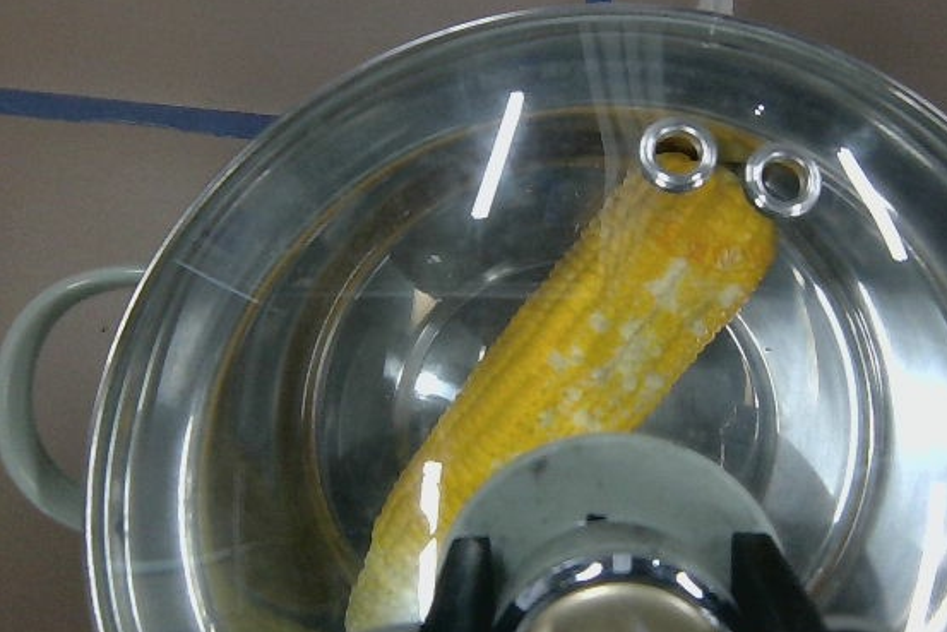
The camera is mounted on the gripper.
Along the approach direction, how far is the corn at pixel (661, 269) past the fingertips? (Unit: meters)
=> ~0.068 meters
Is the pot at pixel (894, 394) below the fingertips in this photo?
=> no
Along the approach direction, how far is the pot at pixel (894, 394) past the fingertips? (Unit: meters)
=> ~0.090 meters
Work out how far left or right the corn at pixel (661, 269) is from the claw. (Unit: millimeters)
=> 19 millimeters right
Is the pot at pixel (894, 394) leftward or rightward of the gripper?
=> right
